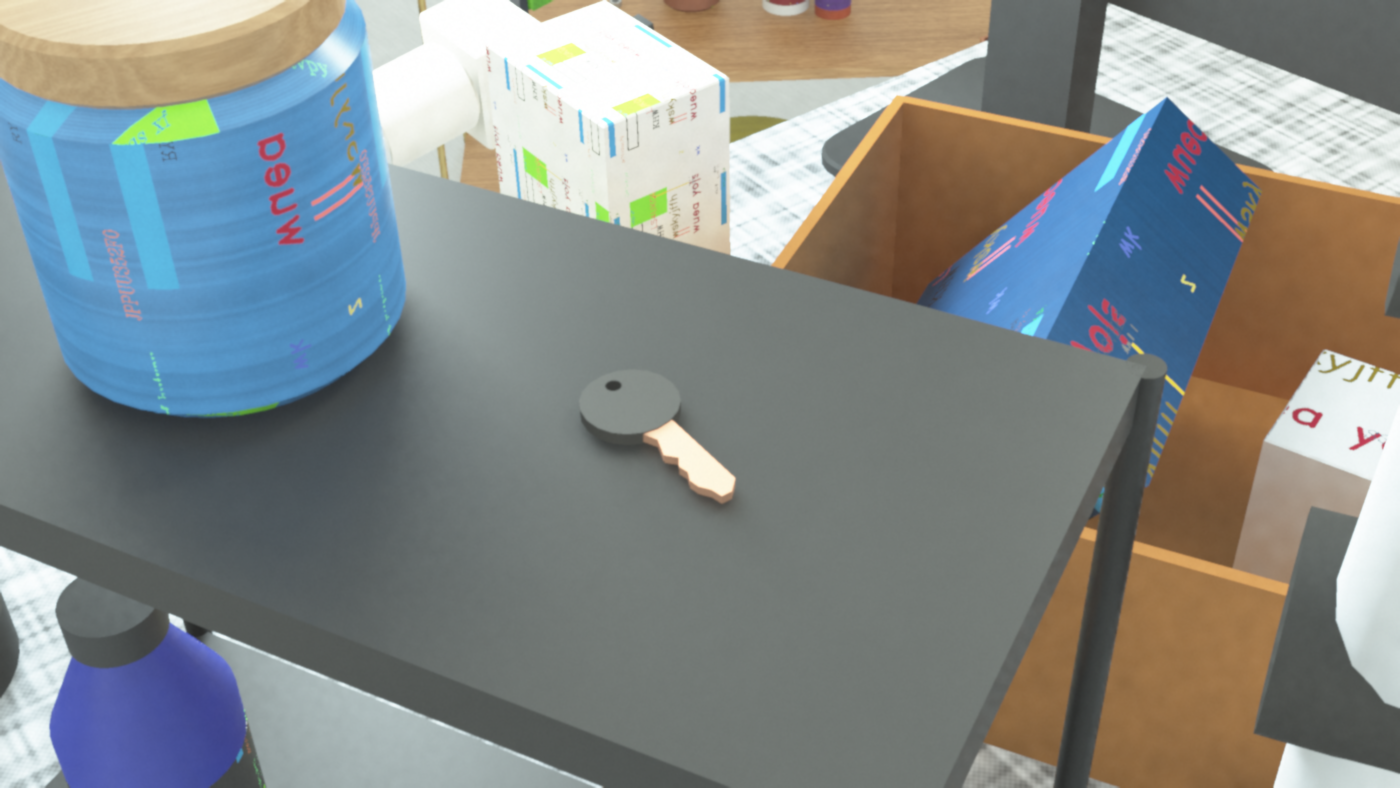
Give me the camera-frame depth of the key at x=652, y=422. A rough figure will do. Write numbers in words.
forty-one centimetres
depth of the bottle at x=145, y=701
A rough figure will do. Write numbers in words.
fifty-two centimetres
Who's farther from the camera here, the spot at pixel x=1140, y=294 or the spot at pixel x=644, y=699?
the spot at pixel x=1140, y=294
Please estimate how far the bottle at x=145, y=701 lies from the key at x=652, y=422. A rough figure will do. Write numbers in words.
twenty centimetres
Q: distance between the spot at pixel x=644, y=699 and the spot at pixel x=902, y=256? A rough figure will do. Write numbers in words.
fifty-six centimetres
